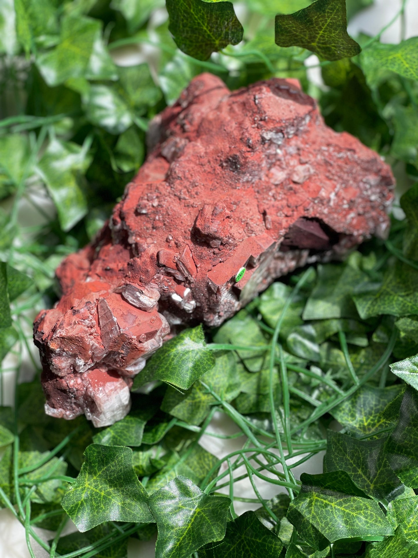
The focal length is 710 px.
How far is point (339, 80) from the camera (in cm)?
35.2
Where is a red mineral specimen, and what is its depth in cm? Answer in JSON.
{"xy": [204, 232], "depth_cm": 27.8}
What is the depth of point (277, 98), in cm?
29.5
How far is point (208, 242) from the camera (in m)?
0.281
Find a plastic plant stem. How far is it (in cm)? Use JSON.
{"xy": [283, 387], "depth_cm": 29.9}
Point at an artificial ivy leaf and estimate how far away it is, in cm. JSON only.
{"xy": [335, 511], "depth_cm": 25.8}
